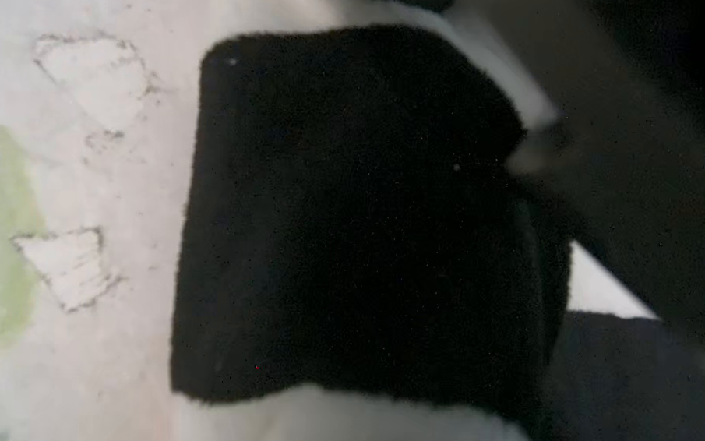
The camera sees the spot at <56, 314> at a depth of 0.095 m.
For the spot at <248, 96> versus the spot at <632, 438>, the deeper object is the spot at <632, 438>.
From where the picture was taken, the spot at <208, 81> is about 0.103 m away.
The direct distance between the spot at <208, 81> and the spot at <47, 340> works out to 0.054 m.
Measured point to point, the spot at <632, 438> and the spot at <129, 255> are 0.140 m apart.
